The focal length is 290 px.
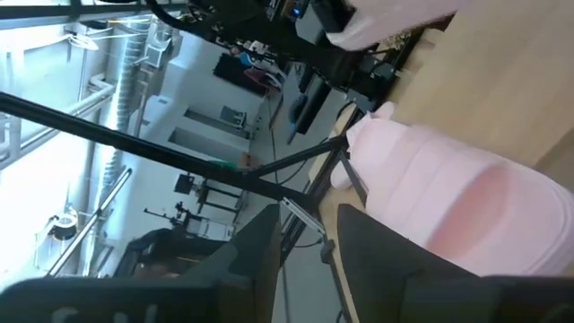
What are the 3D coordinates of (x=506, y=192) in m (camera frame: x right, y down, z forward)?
(0.145, 0.019, 0.188)

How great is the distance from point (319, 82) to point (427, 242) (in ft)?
2.99

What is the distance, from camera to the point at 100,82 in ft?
14.70

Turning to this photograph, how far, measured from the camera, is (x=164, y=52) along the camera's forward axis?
4872 millimetres

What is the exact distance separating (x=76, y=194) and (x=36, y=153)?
148.9 centimetres

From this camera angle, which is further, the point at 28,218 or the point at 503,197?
the point at 28,218

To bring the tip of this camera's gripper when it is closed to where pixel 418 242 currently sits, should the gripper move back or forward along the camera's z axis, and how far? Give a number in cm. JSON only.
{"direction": "forward", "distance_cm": 9.9}

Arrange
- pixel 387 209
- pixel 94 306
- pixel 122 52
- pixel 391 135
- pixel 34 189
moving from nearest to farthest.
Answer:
pixel 94 306 → pixel 387 209 → pixel 391 135 → pixel 34 189 → pixel 122 52

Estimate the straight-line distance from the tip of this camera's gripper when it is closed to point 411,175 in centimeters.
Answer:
14.5

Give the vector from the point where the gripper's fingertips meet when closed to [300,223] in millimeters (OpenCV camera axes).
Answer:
(38, 167, 794)

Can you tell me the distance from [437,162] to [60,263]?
593.4 centimetres

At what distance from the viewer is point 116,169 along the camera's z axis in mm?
4947

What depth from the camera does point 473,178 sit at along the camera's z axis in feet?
0.61

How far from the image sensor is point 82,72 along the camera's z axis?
4.05 meters

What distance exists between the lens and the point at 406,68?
654 millimetres

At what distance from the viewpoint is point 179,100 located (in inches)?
208.45

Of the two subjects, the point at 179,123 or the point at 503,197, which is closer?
the point at 503,197

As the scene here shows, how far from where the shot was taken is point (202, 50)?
5.01 m

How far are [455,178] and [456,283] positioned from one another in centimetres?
17.2

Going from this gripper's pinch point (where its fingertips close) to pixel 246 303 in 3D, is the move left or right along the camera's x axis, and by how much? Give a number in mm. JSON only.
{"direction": "left", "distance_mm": 17}

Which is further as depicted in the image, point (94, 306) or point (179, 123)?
point (179, 123)

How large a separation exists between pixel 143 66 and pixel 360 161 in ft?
17.86

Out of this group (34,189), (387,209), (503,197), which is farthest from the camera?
(34,189)

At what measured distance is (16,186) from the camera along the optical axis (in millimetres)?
3394

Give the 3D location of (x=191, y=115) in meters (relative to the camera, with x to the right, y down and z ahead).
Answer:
(-1.743, -0.910, 5.459)

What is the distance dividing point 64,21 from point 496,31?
9.910ft

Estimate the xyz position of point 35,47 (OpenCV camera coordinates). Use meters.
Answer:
(-2.630, -1.234, 3.049)
